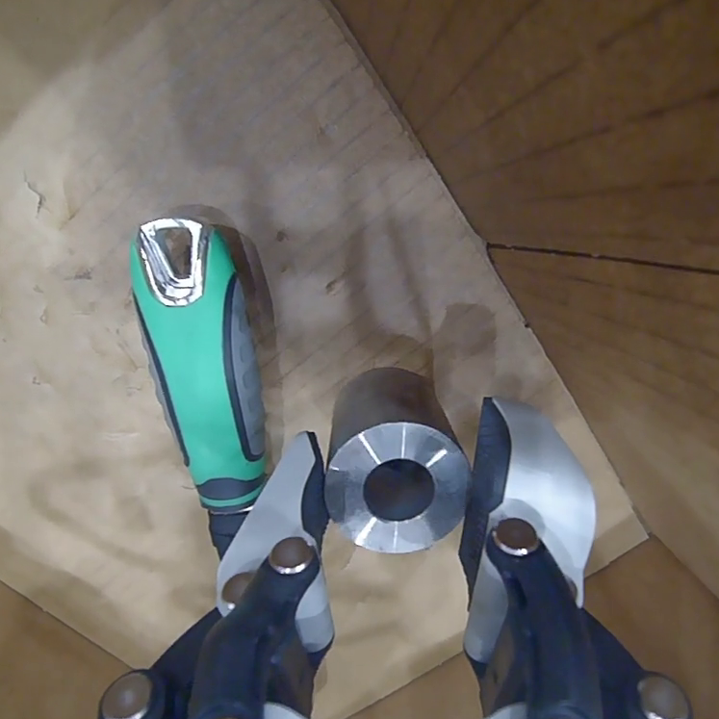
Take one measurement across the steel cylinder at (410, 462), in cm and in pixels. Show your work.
True size ≈ 3.1 cm
Edge pixels: (328, 453), (469, 469)
Size in the image = √((469 − 328)² + (469 − 453)²) = 142 px
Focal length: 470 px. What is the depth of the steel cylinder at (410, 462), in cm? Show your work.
Distance = focal length × true size / size in the image = 470 × 3.1 / 142 = 10.3 cm
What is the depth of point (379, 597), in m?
0.201
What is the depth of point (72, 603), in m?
0.184
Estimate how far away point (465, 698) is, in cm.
20.5
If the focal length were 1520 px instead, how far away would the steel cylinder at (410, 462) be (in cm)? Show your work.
Distance = focal length × true size / size in the image = 1520 × 3.1 / 142 = 33.2 cm
